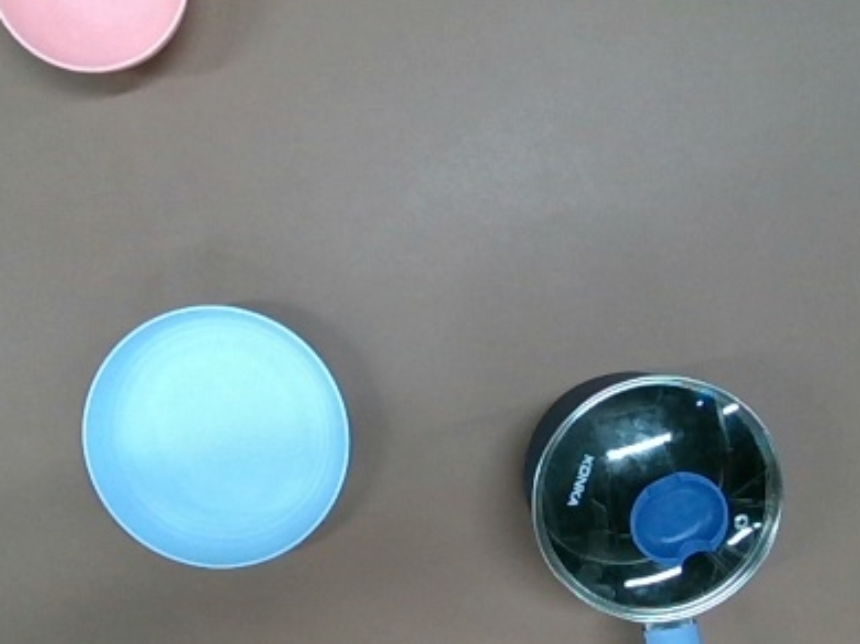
Estimate the blue plate's real width, not how big it looks in the image. Answer in inches.

~7.7 inches

Let me know the depth of the blue plate. Answer in inches.

~25.6 inches

